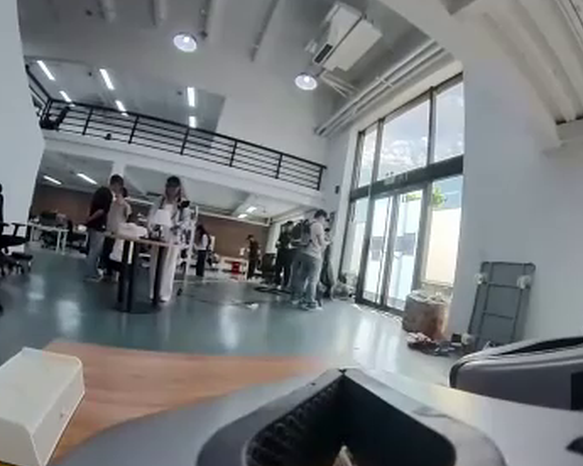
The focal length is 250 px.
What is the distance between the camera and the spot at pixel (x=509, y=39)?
125.9cm
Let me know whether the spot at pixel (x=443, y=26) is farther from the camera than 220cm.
Nope
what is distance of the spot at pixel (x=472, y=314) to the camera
250.5cm
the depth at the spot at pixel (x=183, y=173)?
618.2cm
